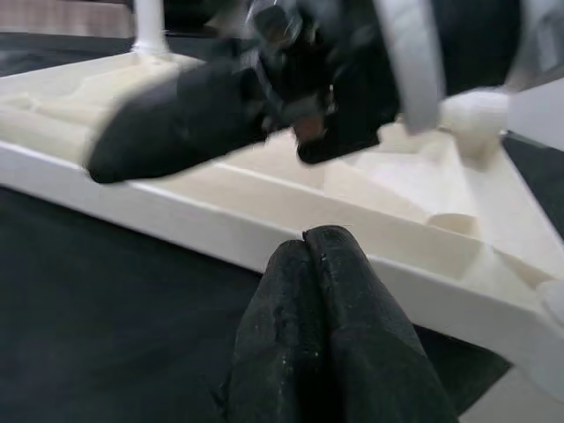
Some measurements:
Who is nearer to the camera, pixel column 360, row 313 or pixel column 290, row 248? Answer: Pixel column 360, row 313 is nearer.
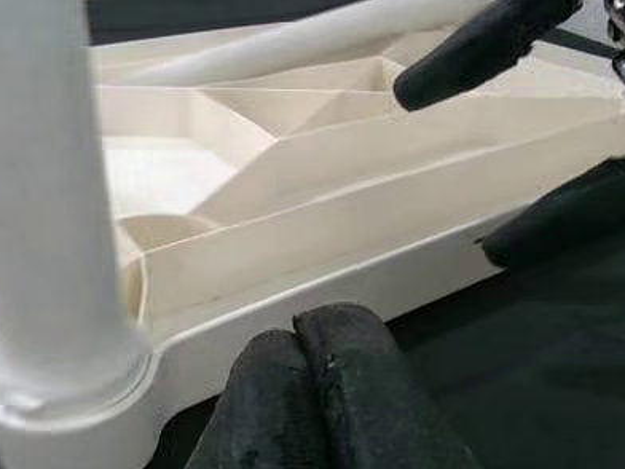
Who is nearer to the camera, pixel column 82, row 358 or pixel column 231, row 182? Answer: Pixel column 82, row 358 is nearer.
